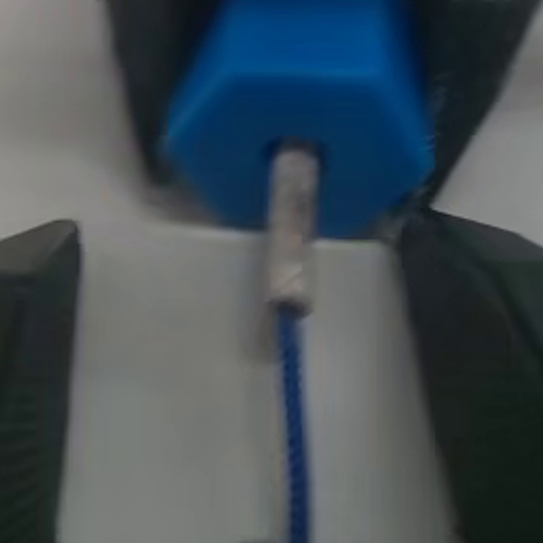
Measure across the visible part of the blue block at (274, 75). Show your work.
True size ≈ 2.6 cm
Endpoints: (192, 70), (419, 85)
Size in pixels = √((419 - 192)² + (85 - 70)²) = 227 px
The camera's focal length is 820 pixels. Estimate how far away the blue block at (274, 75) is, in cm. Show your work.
Depth = focal length × true size / size in pixels = 820 × 2.6 / 227 = 9.4 cm
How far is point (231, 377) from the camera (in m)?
0.10
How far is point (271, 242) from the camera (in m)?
0.09
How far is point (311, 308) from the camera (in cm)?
10.0
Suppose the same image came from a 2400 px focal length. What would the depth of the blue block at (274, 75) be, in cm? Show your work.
Depth = focal length × true size / size in pixels = 2400 × 2.6 / 227 = 27.5 cm
